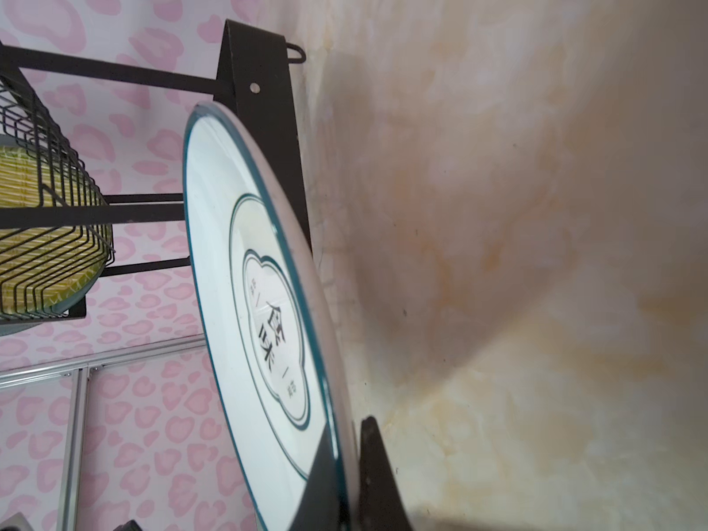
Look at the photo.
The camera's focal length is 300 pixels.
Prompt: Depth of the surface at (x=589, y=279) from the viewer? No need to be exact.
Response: 10 centimeters.

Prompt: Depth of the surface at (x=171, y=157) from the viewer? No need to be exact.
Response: 54 centimeters.

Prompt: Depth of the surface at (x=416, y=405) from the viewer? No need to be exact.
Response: 19 centimeters.

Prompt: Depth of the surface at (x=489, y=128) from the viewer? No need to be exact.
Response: 13 centimeters.

